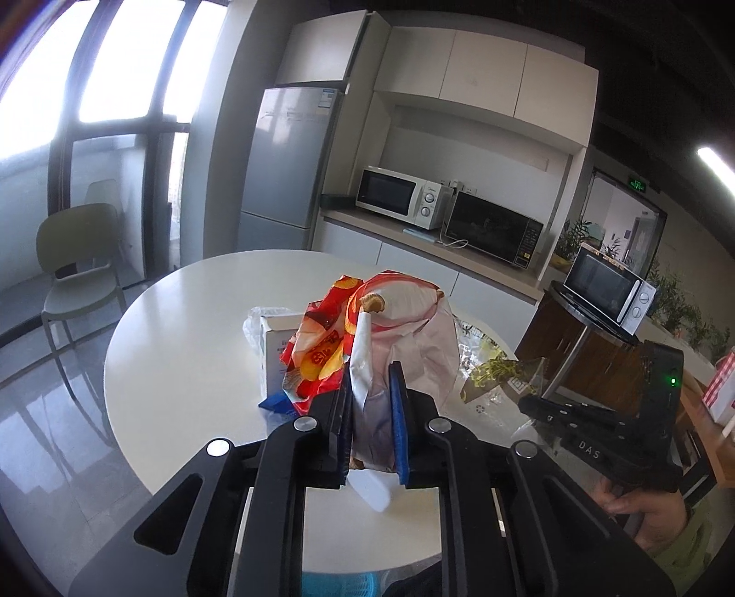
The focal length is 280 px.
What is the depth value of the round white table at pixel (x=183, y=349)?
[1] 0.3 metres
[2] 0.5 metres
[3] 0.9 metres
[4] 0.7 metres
[1] 0.3 metres
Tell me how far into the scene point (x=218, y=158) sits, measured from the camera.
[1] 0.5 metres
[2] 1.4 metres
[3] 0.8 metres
[2] 1.4 metres
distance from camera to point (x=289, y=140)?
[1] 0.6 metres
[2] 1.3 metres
[2] 1.3 metres
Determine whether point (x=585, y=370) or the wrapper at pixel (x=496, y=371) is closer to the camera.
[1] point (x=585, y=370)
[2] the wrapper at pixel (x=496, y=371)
[2] the wrapper at pixel (x=496, y=371)
